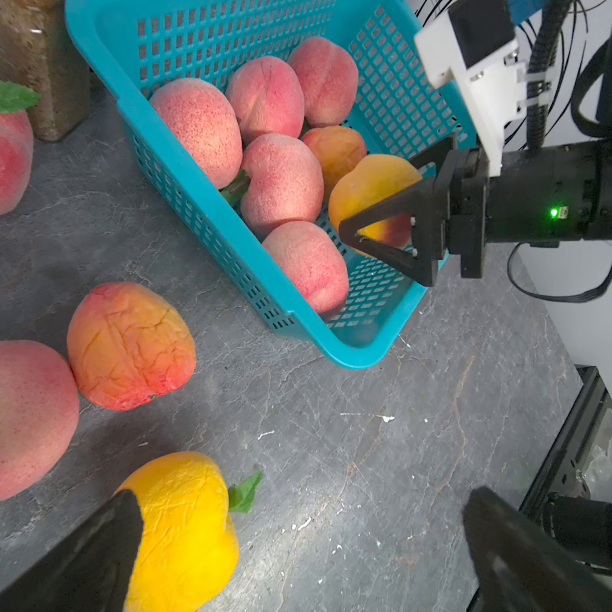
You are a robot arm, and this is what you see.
(1) If the jaws kept going straight ahead, would they pass within 3 centimeters of the yellow-orange peach at (372,179)?
[A] Yes [B] No
Solution: B
(2) Ignoring left-right and up-down, how far ahead of the fingers along the gripper's pointing direction is the yellow-orange peach at (372,179)?
[A] 21 centimeters [B] 31 centimeters
Solution: A
(3) Is the orange-red peach at (130,347) less than 7 centimeters away from the gripper tips or not?
[A] Yes [B] No
Solution: B
(4) For the next grasp on the yellow peach at (187,530), shift left or shift right?
[A] right [B] left
Solution: B
(5) By how much should the gripper move forward to bring its tips level with the yellow peach at (187,530)?
[A] 5 centimeters [B] 8 centimeters
Solution: A
(6) The yellow peach at (187,530) relative to the end effector axis, up/down, as seen from the wrist camera?
[A] 8 centimeters down [B] 8 centimeters up
Solution: A
